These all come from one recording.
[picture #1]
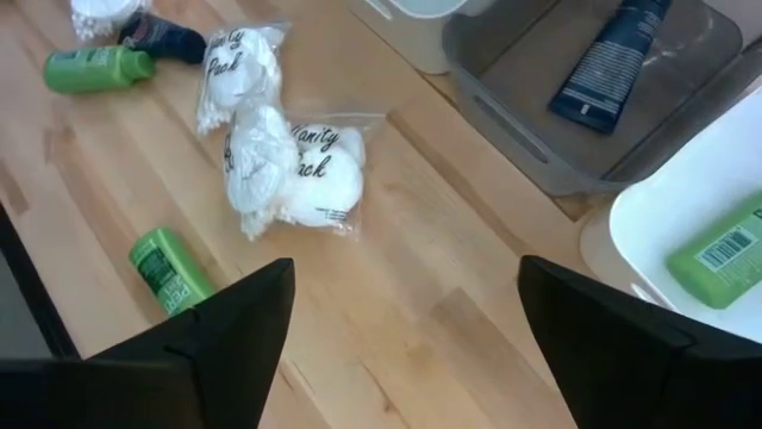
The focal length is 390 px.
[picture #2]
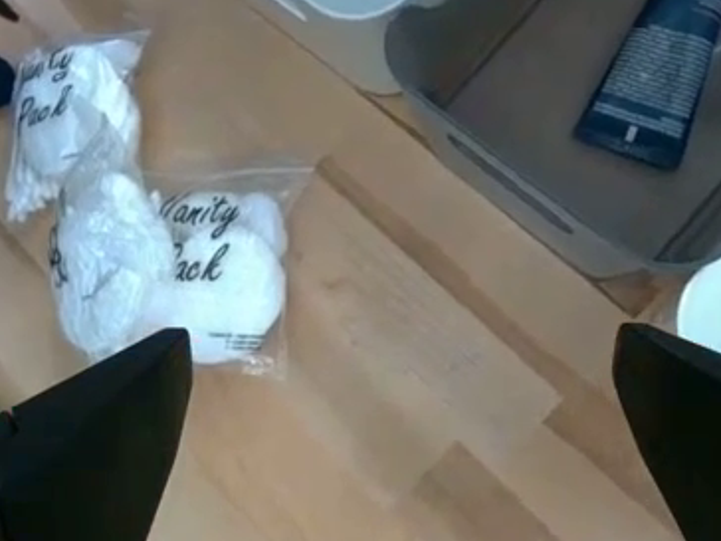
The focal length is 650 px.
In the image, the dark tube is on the right.
